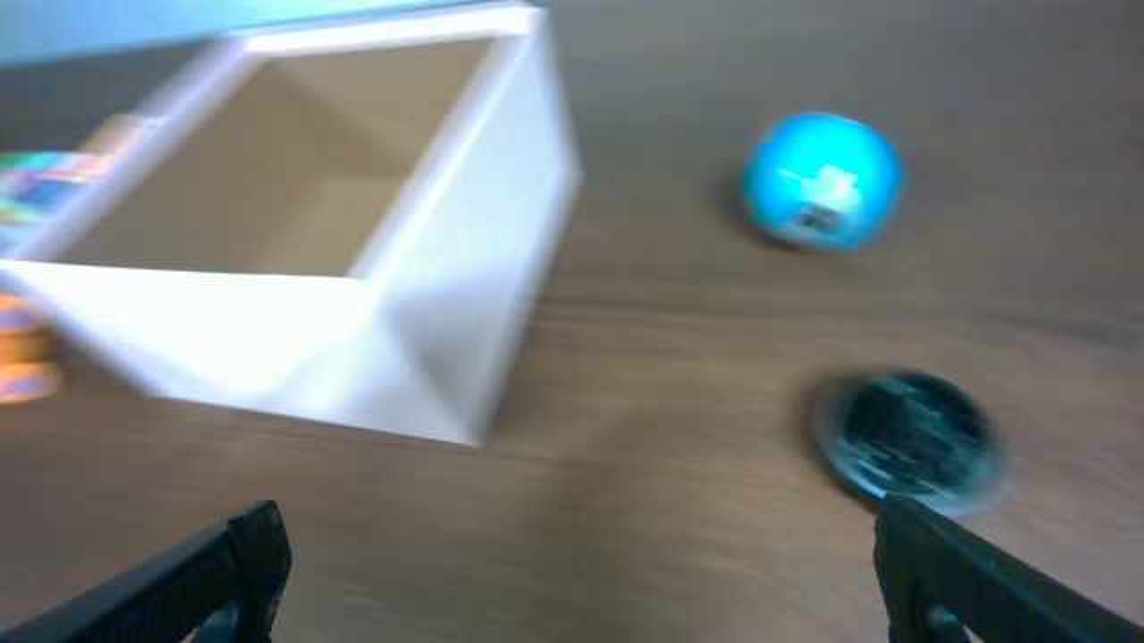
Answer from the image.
Query: In a left-to-right mirrored copy of this picture, which half holds the blue ball: right or left?
Result: left
Query: Want the blue ball closer to the image centre? Push it from which side, right or left?
Result: right
